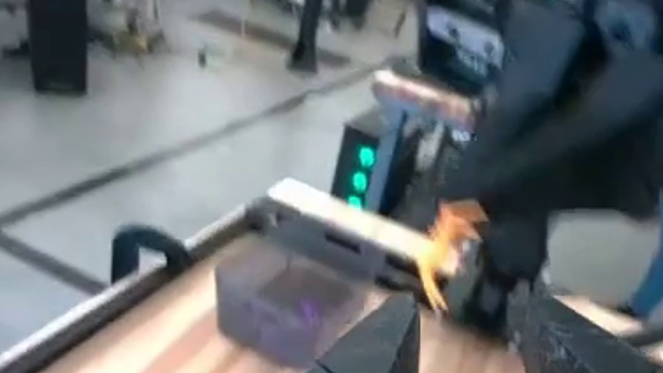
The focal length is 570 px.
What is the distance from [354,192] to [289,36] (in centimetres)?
339.6

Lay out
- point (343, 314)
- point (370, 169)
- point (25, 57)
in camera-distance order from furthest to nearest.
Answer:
point (25, 57) → point (370, 169) → point (343, 314)

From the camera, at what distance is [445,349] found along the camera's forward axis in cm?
70.4

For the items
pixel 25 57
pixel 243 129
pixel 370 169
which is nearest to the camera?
pixel 370 169

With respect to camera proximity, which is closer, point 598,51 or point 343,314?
point 598,51

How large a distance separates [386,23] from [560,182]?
6.64 meters

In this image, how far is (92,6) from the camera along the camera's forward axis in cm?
445.1

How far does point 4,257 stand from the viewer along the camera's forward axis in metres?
2.05

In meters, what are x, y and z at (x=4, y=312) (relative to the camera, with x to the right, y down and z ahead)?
(-0.954, 0.377, 1.828)

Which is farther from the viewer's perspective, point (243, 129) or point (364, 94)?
point (364, 94)

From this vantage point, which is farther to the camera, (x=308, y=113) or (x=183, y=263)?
(x=308, y=113)

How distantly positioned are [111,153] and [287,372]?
2.44 m

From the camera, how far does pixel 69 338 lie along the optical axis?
612 millimetres

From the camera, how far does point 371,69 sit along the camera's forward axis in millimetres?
5148

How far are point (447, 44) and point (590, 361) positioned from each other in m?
0.20

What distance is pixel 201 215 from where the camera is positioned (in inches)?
98.70

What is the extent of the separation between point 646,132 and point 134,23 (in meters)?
4.72

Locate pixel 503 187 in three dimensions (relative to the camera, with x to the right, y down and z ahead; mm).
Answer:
(50, 0, 159)

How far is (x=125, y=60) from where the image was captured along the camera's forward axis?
397.1cm

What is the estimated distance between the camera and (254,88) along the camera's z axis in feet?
13.21

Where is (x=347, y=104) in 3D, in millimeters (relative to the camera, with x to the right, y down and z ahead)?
(129, -581, 4165)

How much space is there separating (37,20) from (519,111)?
3426 millimetres

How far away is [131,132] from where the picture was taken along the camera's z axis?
10.169ft
